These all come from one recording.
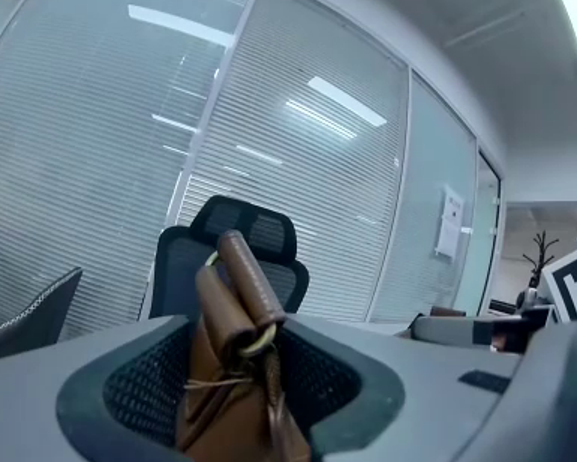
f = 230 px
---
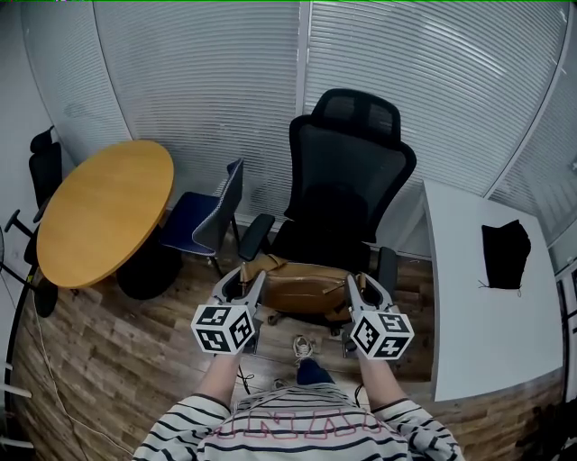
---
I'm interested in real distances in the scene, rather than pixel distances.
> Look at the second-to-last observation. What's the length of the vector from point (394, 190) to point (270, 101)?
around 835 mm
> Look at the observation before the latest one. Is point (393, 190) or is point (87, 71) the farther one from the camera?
point (393, 190)
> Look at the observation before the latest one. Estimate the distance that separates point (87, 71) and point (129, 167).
around 441 mm
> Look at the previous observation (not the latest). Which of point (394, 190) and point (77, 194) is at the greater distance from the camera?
point (394, 190)
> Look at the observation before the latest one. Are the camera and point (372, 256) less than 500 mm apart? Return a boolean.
false
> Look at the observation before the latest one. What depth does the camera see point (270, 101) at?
around 865 mm
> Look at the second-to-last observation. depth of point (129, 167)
around 644 mm
